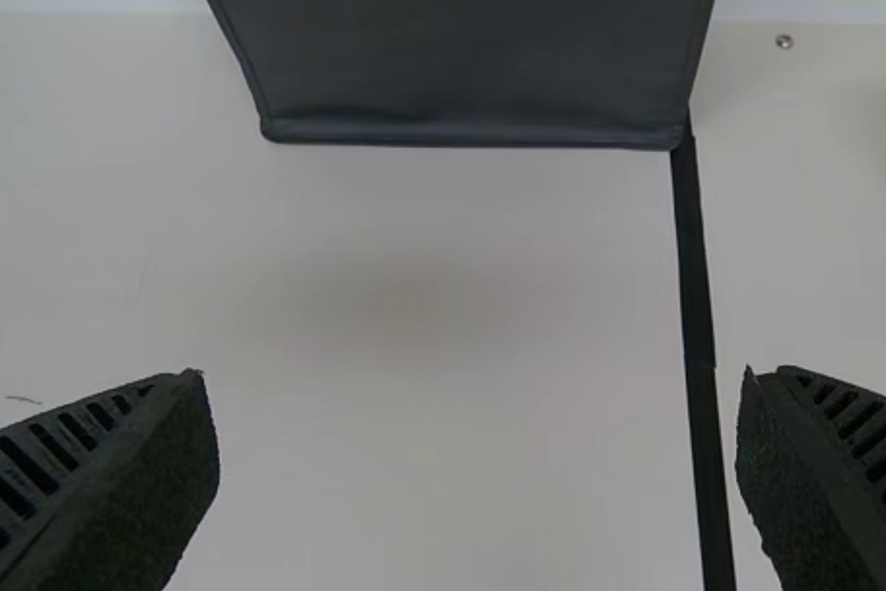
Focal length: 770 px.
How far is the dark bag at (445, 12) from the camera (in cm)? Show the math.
True size: about 29.1 cm
Edges: (214, 12), (710, 12)
Size in pixels = 710 - 214 = 496 px
Distance from the camera = focal length * true size / size in pixels = 770 * 29.1 / 496 = 45.2 cm
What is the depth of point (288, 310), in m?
0.486
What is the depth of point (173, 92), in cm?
55.9
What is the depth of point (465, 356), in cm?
47.5
